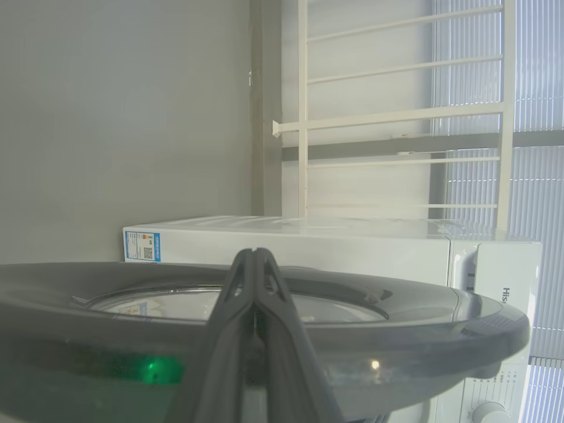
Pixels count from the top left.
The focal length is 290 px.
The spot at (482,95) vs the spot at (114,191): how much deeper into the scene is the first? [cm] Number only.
38.9

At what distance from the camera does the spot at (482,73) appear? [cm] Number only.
98.7

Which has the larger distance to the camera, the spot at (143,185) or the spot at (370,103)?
spot at (370,103)

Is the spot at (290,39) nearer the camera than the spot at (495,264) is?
No

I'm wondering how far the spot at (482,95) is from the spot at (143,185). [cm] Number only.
112.8

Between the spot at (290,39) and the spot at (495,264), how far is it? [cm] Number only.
114.7

